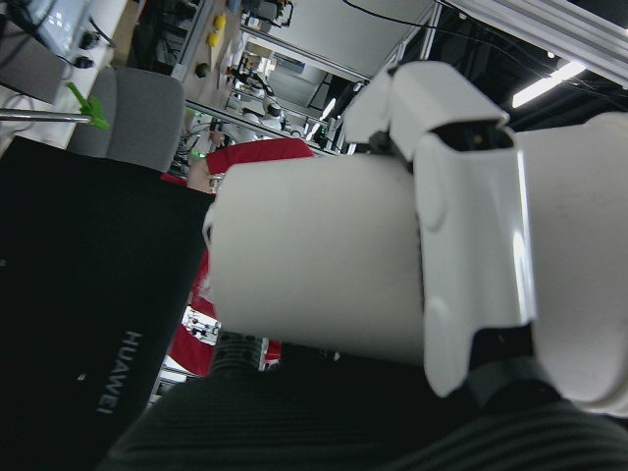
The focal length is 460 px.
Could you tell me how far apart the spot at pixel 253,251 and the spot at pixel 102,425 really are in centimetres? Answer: approximately 57.7 cm
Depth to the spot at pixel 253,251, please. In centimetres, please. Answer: approximately 11.8 cm
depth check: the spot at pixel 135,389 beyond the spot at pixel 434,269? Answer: yes
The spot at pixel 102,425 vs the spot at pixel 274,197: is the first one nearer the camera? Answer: no
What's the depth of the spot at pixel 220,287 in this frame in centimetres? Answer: approximately 12.3 cm
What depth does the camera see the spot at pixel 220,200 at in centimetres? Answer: approximately 12.7 cm
